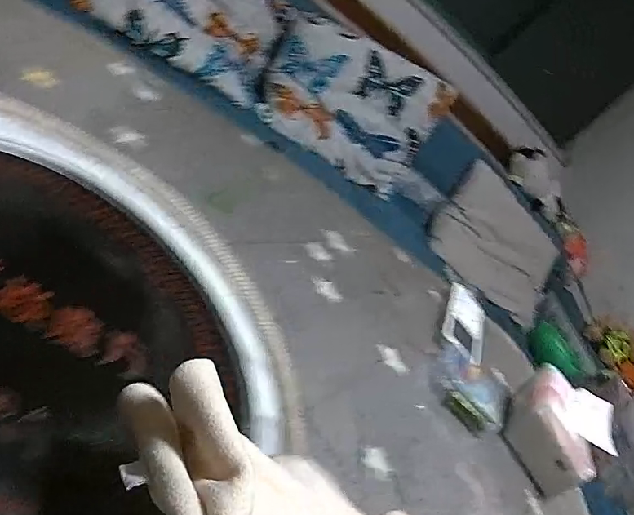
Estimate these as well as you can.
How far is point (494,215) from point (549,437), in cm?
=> Somewhere around 194.8 cm.
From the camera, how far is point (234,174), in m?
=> Looks like 0.472 m.
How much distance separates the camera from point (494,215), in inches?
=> 92.7 in.
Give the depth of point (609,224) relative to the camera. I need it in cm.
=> 280.4 cm from the camera.
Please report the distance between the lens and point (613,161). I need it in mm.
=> Its depth is about 2971 mm.
